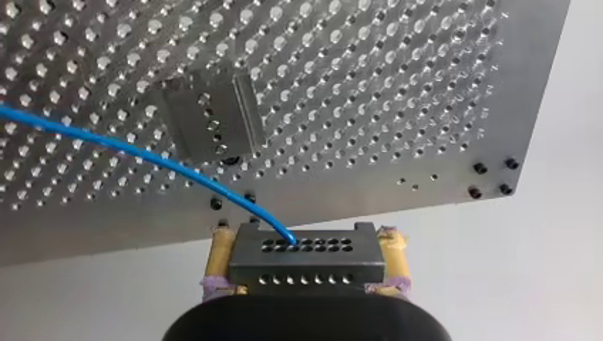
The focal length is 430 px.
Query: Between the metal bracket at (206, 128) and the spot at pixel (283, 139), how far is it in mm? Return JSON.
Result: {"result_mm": 144}
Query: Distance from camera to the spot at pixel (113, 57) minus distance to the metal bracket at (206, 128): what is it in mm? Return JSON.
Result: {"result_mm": 83}
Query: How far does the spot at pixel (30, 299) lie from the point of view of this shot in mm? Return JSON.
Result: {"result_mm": 431}
